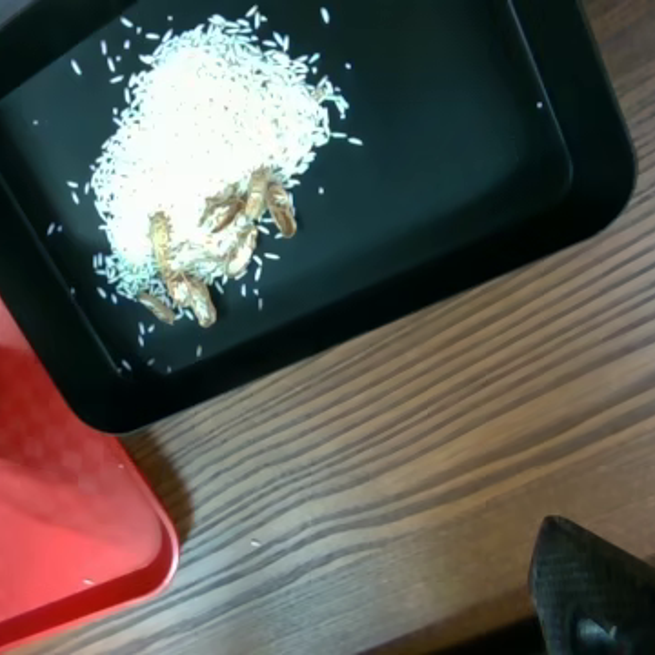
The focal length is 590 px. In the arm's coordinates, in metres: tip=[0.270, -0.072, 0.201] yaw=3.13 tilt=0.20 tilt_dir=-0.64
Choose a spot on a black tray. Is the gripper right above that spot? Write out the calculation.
Black tray: at (490, 173)
Spot straight below the gripper: (317, 267)
Error right in the picture ≈ 0.075 m
Error up in the picture ≈ 0.047 m
Picture right, in the arm's axes = (cos(yaw), sin(yaw)) = (cos(3.13), sin(3.13)) = (-1.000, 0.012)
Picture up, in the arm's axes = (-sin(yaw), cos(yaw)) = (-0.012, -1.000)
Move = error right × picture right + error up × picture up = 0.075 × (-1.000, 0.012) + 0.047 × (-0.012, -1.000) = (-0.076, -0.046) m
Target = tip + move = (0.270, -0.072) + (-0.076, -0.046) = (0.194, -0.118) m
Length of the move = √((-0.076)² + (-0.046)²) = 0.089 m
Lined up (within 0.02 m)? 0.089 ≥ 0.02, so no
